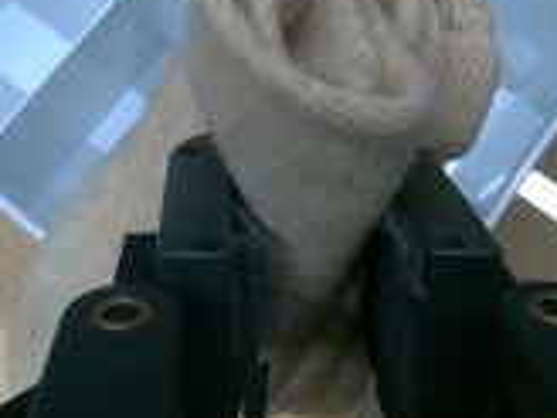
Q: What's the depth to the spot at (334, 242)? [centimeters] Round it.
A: 8
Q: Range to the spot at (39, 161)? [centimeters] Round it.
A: 24
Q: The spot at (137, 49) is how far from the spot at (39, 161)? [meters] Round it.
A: 0.05
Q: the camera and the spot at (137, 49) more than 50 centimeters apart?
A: no
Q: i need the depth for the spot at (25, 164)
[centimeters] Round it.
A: 24
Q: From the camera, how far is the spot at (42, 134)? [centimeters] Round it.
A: 23
